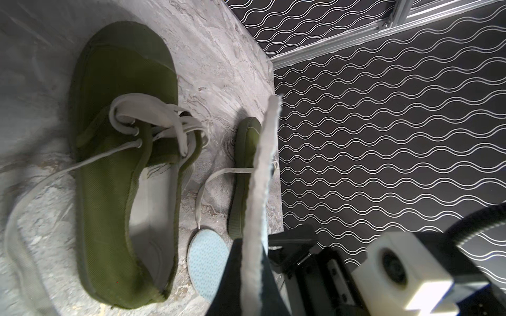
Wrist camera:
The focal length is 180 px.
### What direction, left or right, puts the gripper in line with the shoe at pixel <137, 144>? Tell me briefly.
The lateral correction needed for the shoe at pixel <137, 144> is to the left.

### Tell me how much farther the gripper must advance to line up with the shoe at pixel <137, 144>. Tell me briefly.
The axial distance from the jaws to the shoe at pixel <137, 144> is 7.6 cm.

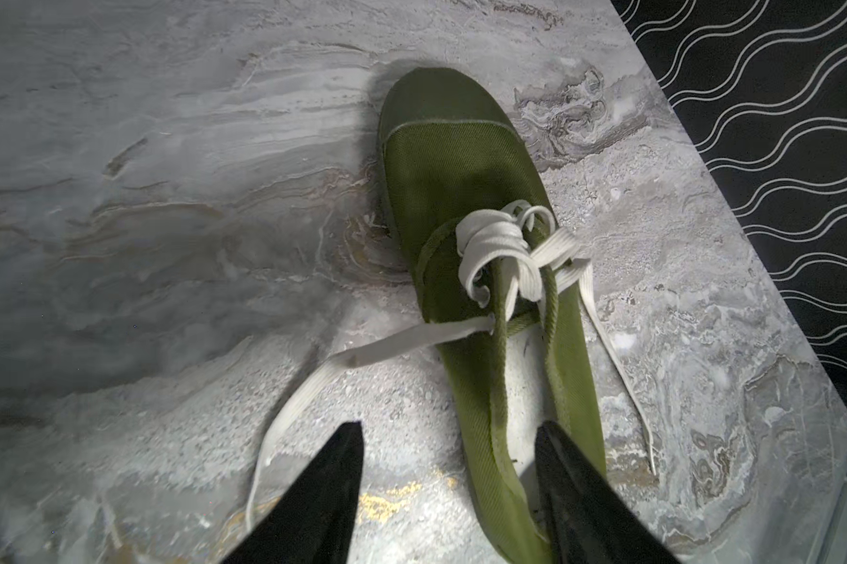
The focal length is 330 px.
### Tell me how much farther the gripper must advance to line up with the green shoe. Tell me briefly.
The axial distance from the jaws to the green shoe is 12.7 cm.

